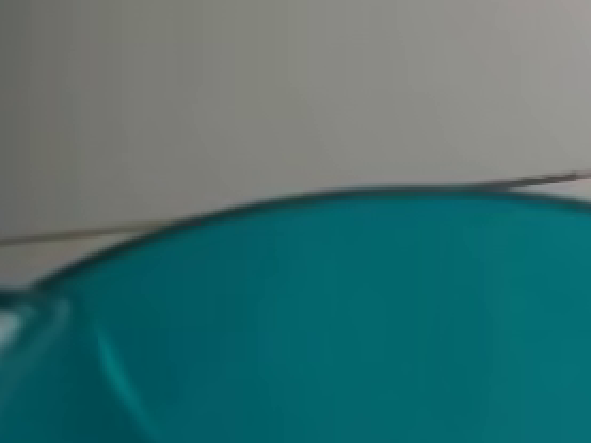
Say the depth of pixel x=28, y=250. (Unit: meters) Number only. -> 0.515
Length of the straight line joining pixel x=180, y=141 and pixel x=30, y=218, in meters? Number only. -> 0.065
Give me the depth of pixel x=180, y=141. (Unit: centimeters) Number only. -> 52.3
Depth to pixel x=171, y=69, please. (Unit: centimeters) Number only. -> 54.0
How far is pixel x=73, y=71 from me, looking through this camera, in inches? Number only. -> 21.5
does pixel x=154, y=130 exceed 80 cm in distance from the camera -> No
